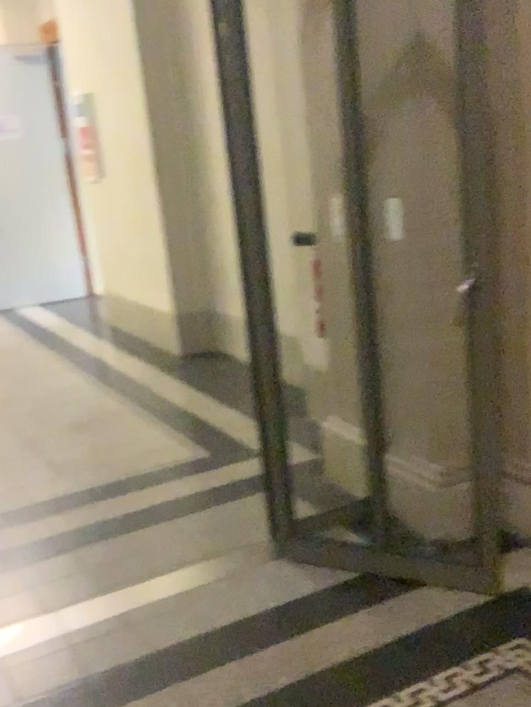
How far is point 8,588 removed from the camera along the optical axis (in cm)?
332

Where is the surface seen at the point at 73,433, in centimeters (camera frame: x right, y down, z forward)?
(-100, 42, 492)

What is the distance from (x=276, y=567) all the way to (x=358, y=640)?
0.58 m

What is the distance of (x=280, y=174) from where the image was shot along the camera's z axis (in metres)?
4.74

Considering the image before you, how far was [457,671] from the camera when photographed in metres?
2.54

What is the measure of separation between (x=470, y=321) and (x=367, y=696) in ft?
3.95

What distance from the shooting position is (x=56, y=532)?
12.3 ft

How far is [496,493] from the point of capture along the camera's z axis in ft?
10.7

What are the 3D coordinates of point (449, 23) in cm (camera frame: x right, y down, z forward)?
(57, -103, 290)

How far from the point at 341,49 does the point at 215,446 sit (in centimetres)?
209

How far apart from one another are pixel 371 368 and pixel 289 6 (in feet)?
5.70

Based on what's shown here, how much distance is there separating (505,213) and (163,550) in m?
1.74

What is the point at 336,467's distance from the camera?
378cm

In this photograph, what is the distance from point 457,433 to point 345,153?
1.10 meters

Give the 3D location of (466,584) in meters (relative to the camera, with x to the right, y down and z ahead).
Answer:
(0.66, 0.76, 3.00)

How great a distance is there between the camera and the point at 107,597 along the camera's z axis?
3.18 meters

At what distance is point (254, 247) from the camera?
3.04 m

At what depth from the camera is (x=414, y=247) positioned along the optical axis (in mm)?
3210
